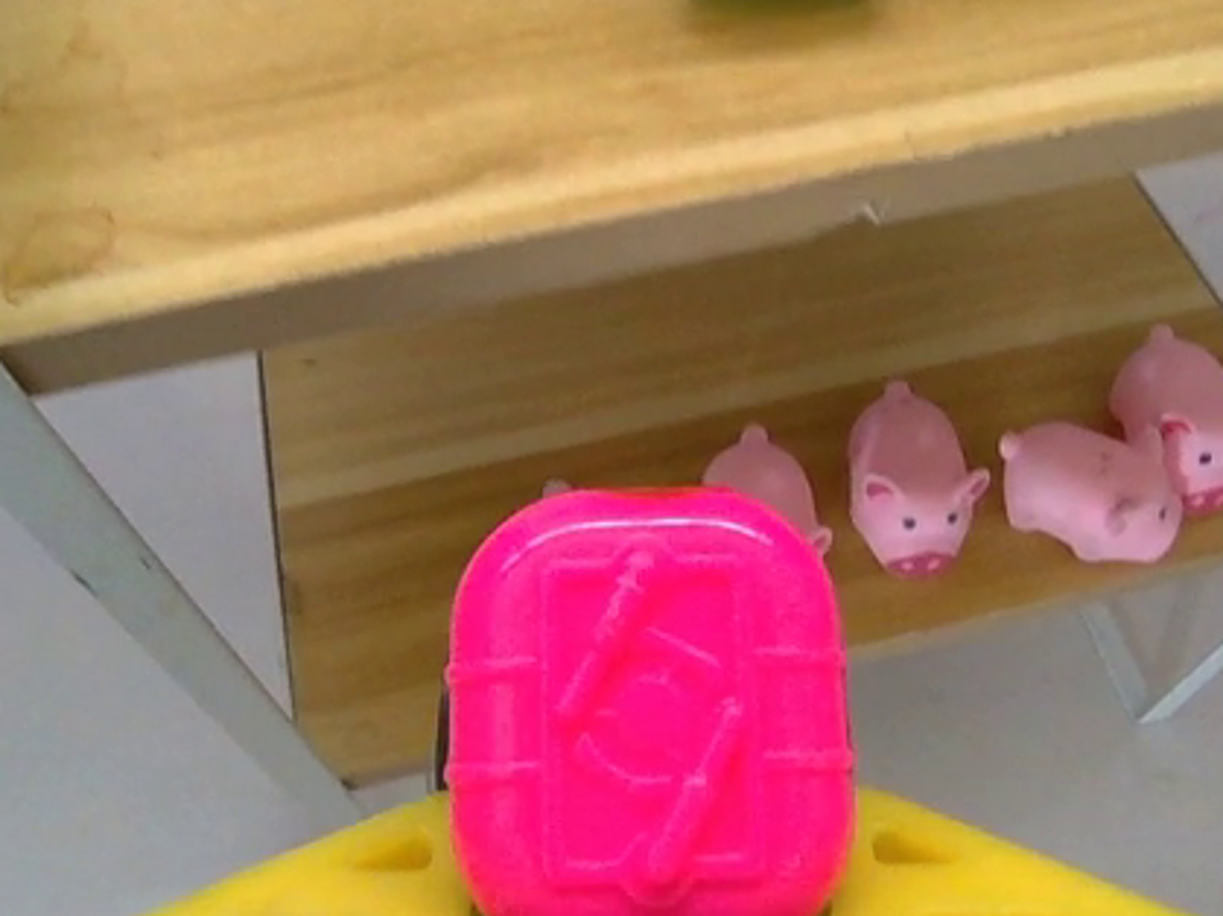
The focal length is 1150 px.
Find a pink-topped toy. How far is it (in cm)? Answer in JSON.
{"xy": [652, 806], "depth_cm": 6.7}
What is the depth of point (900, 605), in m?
0.298
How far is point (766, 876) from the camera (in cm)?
6.6
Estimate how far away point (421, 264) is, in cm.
13.9
